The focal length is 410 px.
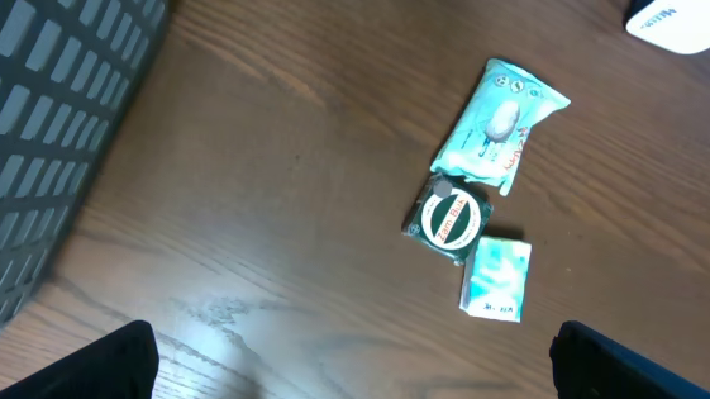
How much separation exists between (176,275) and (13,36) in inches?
9.30

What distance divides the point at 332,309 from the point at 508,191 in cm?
19.9

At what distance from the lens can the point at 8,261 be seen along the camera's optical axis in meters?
0.27

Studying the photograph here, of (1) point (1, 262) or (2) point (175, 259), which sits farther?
(2) point (175, 259)

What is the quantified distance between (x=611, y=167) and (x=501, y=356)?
0.739 ft

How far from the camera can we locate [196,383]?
14.67 inches

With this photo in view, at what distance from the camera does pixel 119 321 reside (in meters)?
0.37

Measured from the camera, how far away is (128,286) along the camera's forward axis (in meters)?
0.37

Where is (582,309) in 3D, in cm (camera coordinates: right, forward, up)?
(23.3, 41.9, -11.3)

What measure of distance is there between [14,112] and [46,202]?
100 mm

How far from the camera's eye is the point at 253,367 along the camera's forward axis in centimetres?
37.9

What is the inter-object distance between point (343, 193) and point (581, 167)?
247mm

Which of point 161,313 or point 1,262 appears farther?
point 161,313

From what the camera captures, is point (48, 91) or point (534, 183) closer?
point (48, 91)

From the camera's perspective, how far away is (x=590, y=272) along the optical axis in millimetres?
421

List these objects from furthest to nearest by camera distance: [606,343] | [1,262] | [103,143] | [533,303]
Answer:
[533,303] → [103,143] → [1,262] → [606,343]

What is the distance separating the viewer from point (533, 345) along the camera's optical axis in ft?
1.35

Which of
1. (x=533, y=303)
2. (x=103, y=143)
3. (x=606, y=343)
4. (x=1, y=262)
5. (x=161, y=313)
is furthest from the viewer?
(x=533, y=303)

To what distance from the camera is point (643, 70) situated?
43.4cm

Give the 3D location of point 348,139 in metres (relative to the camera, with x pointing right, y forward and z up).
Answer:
(-0.006, 0.393, 0.057)

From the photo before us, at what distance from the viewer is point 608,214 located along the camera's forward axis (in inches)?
16.72

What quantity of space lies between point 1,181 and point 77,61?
8.1 cm

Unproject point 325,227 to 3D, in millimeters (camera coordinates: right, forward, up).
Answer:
(-28, 389, -26)
